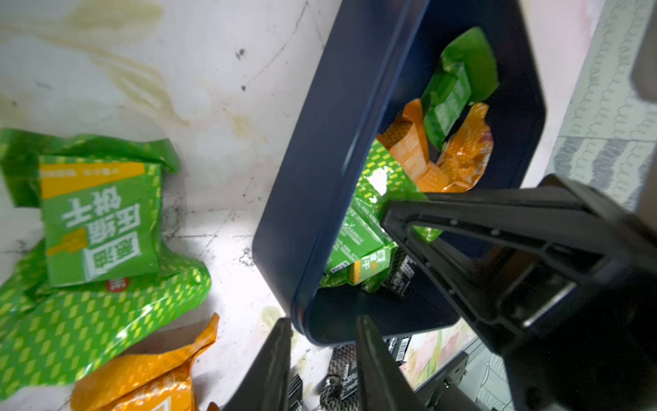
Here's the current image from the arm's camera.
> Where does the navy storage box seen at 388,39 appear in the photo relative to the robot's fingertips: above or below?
The navy storage box seen at 388,39 appears above the robot's fingertips in the photo.
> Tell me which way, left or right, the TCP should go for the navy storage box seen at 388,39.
Easy: right.
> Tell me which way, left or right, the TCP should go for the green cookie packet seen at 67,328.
Easy: left.
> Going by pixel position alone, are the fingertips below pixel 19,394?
No.
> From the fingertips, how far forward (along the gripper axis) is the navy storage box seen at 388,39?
Still 4.2 centimeters.
